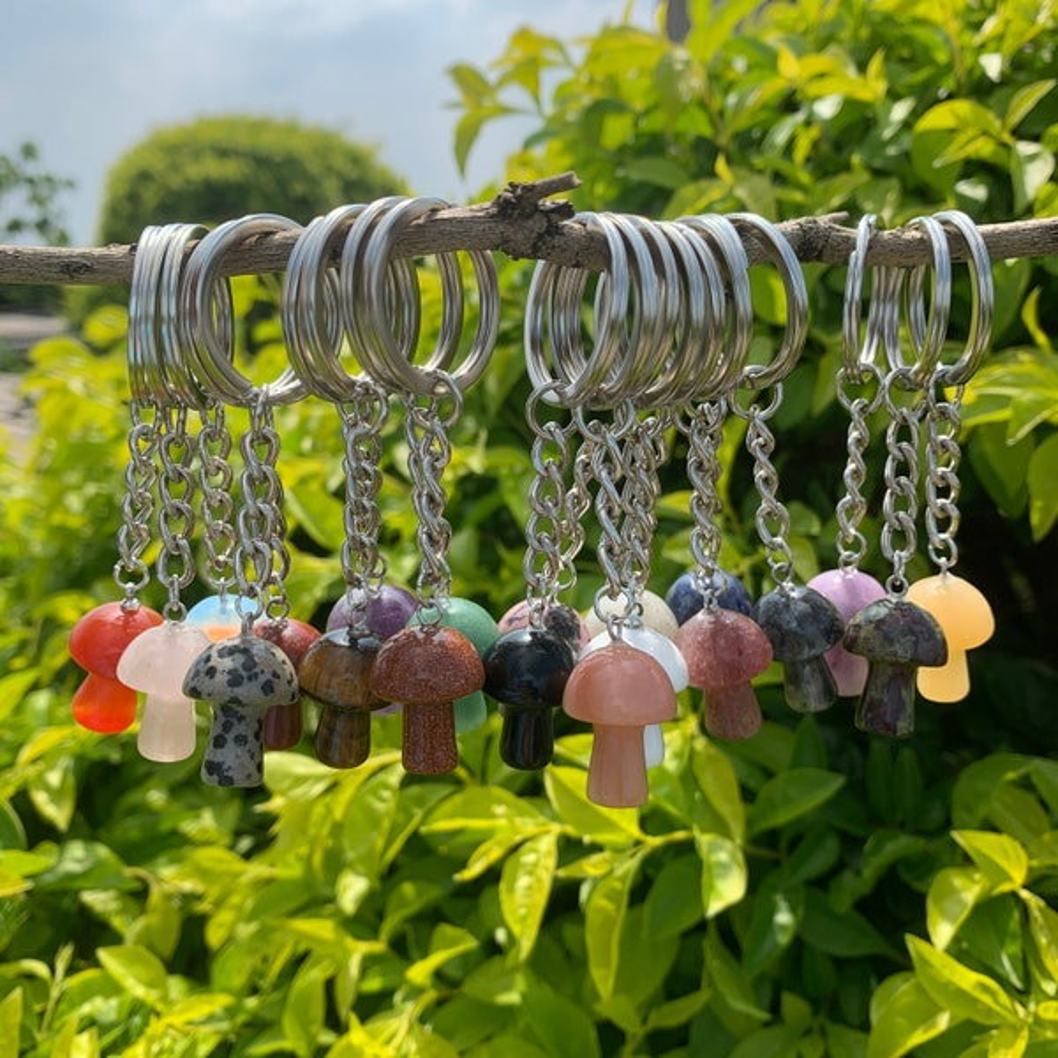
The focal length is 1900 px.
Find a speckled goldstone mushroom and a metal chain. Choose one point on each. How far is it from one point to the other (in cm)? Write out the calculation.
Speckled goldstone mushroom: at (427, 690), depth ≈ 26.1 cm
Metal chain: at (431, 491), depth ≈ 27.2 cm
Gap across the image ≈ 2.8 cm
Depth gap = 27.2 - 26.1 = 1.1 cm
Straight-line distance = √(gap across the image² + depth gap²) = √(2.8² + 1.1²) = 3.0 cm
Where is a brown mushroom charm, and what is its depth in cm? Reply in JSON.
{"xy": [619, 718], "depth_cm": 25.9}
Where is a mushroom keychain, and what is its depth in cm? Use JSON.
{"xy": [898, 616], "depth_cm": 27.8}
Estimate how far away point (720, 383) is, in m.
0.277
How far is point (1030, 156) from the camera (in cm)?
37.4
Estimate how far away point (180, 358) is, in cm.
27.0
